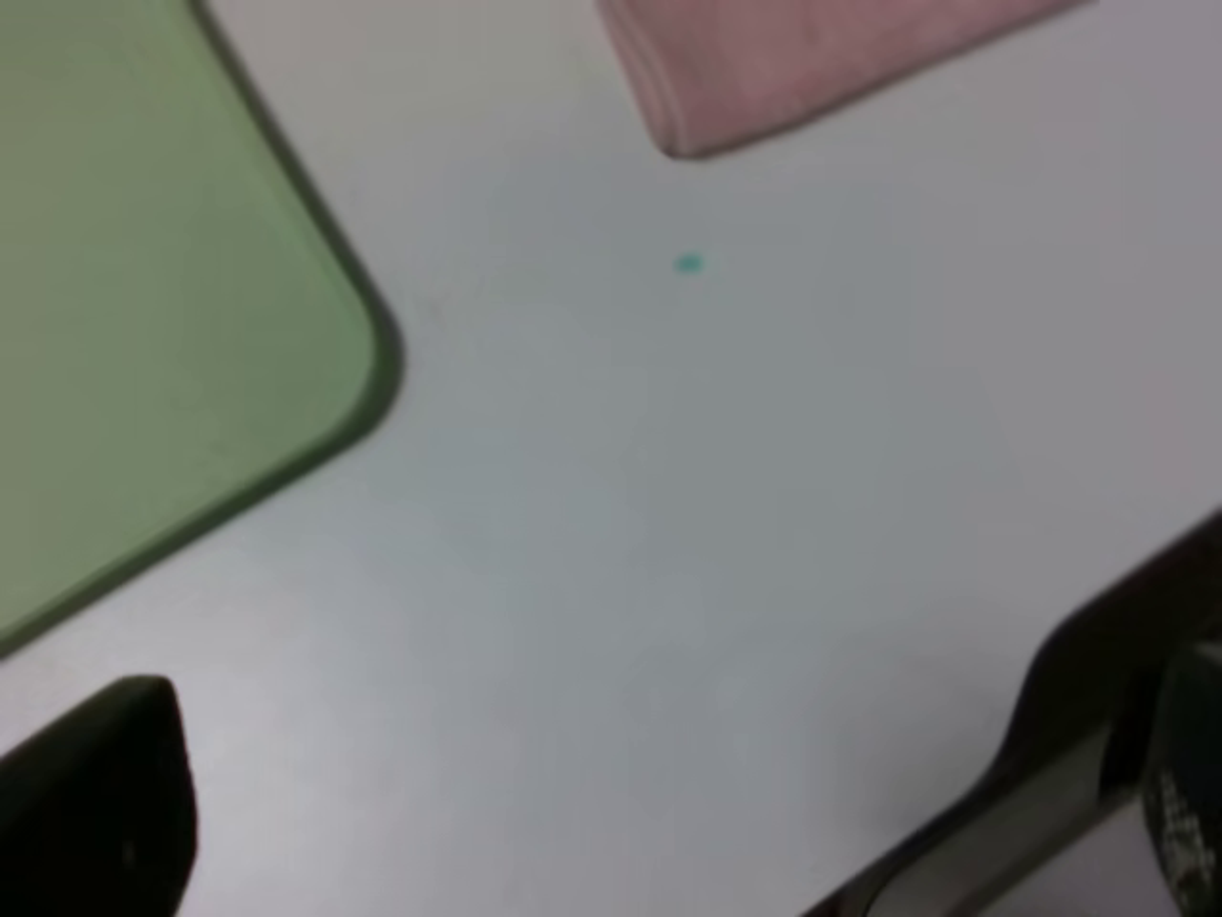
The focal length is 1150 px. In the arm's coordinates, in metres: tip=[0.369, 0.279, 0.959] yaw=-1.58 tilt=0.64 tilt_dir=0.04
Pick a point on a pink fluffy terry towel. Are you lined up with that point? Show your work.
Pink fluffy terry towel: at (722, 71)
Spot straight below the gripper: (663, 747)
Gap right in the image ≈ 0.024 m
Gap up in the image ≈ 0.220 m
Image right, in the arm's axes = (cos(yaw), sin(yaw)) = (cos(-1.58), sin(-1.58)) = (-0.009, -1.000)
Image up, in the arm's axes = (-sin(yaw), cos(yaw)) = (1.000, -0.009)
Move = gap right * image right + gap up * image up = 0.024 * (-0.009, -1.000) + 0.220 * (1.000, -0.009) = (0.220, -0.026) m
Goal = tip + move = (0.369, 0.279) + (0.220, -0.026) = (0.589, 0.253) m
Distance to move = sqrt(0.220^2 + (-0.026)^2) = 0.222 m
Lined up (within 0.02 m)? 0.222 >= 0.02, so no
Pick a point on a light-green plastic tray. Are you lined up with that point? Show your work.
Light-green plastic tray: at (197, 339)
Spot straight below the gripper: (663, 747)
Gap right in the image ≈ -0.151 m
Gap up in the image ≈ 0.133 m
Image right, in the arm's axes = (cos(yaw), sin(yaw)) = (cos(-1.58), sin(-1.58)) = (-0.009, -1.000)
Image up, in the arm's axes = (-sin(yaw), cos(yaw)) = (1.000, -0.009)
Move = gap right * image right + gap up * image up = -0.151 * (-0.009, -1.000) + 0.133 * (1.000, -0.009) = (0.134, 0.150) m
Goal = tip + move = (0.369, 0.279) + (0.134, 0.150) = (0.503, 0.429) m
Distance to move = sqrt(0.134^2 + 0.150^2) = 0.201 m
Lined up (within 0.02 m)? 0.201 >= 0.02, so no
